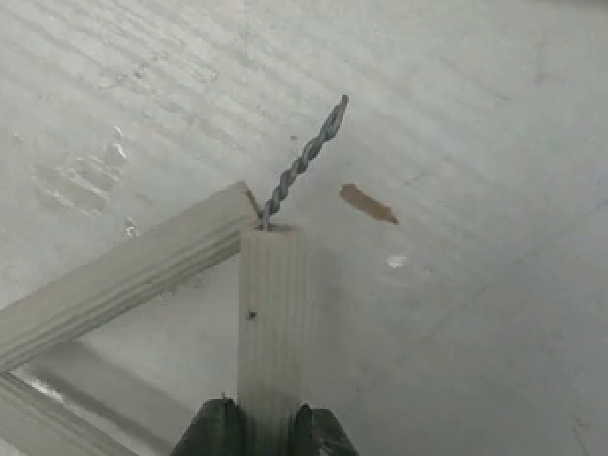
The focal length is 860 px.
Point <208, 419> is it farther from camera than point <423, 113>? Return a boolean. Answer: false
If I'm looking through this camera, how far away is point <524, 224>? Round it. Answer: The distance from the camera to point <524, 224> is 17 cm.
Range to point <573, 129>? Round it. Answer: Point <573, 129> is at a depth of 17 cm.
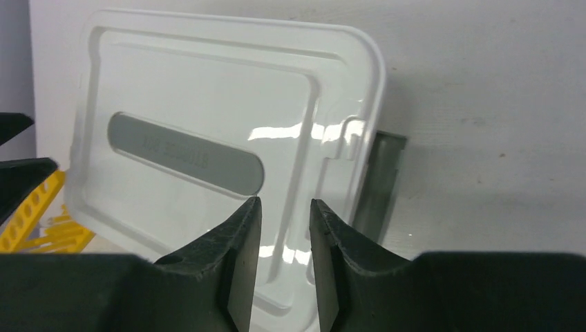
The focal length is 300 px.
Point <535, 206> is it farther from camera than point <364, 181>? Return a boolean. Answer: true
If I'm looking through this camera, how far away is point <573, 173>? Round it. Answer: The distance from the camera to point <573, 173> is 26 cm.
Range to point <108, 223>? Round it. Answer: Point <108, 223> is at a depth of 28 cm.
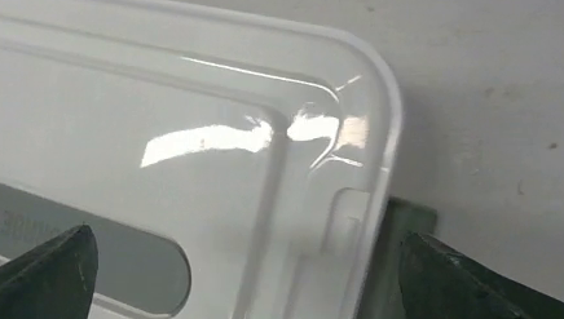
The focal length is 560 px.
Point <493, 89> is it farther from camera than point <283, 260>? Return a boolean. Answer: true
If I'm looking through this camera, how far away is point <292, 78>? Round it. Answer: The distance from the camera to point <292, 78> is 20 cm.
Range to point <264, 87>? Round it. Answer: Point <264, 87> is at a depth of 20 cm.
